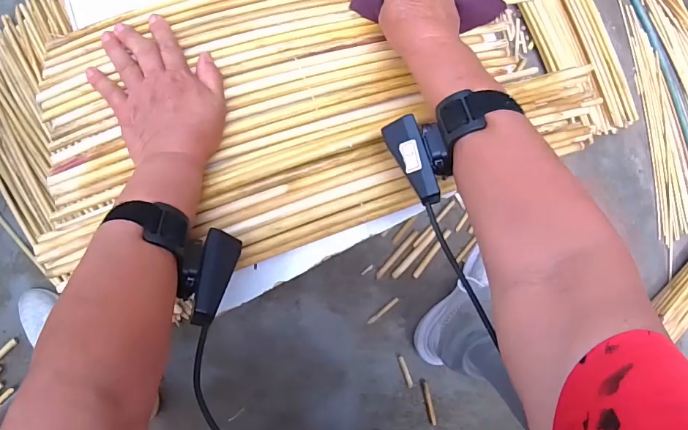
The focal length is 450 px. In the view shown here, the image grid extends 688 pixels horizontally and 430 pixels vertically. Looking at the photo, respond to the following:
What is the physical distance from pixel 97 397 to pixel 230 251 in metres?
0.169

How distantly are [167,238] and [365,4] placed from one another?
285mm

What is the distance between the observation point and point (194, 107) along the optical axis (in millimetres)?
346

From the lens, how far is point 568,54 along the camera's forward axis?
28.70 inches

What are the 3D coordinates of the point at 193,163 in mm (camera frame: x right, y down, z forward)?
(-115, -41, 332)

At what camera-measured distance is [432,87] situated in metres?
0.330

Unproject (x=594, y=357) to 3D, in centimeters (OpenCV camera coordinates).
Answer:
(12.1, 6.7, 18.5)

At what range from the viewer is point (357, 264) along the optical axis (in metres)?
0.669

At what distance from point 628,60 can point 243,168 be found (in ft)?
2.808

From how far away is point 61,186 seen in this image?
34.4 cm

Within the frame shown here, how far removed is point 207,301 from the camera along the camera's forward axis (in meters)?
0.303

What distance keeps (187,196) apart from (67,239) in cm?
13.2

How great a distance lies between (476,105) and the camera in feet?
0.996

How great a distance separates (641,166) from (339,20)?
74.7cm

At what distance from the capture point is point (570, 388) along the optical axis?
189 millimetres

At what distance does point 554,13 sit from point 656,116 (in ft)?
1.135

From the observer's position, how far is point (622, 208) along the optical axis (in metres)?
0.789

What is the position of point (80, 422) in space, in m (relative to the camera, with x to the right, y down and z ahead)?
(-0.124, 0.092, 0.166)
